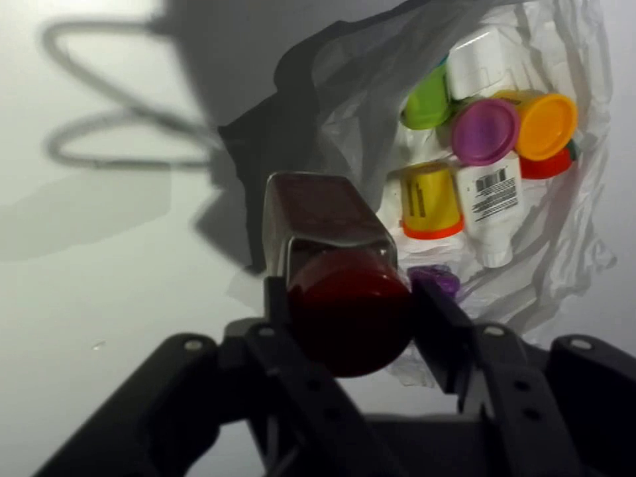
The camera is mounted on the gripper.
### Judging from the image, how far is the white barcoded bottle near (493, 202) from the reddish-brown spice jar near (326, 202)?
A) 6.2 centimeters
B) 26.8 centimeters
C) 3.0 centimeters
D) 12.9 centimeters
B) 26.8 centimeters

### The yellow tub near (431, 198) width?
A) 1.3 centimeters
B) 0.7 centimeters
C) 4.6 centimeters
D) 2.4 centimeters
C) 4.6 centimeters

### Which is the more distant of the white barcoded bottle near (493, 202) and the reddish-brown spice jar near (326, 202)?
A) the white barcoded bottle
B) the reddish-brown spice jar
A) the white barcoded bottle

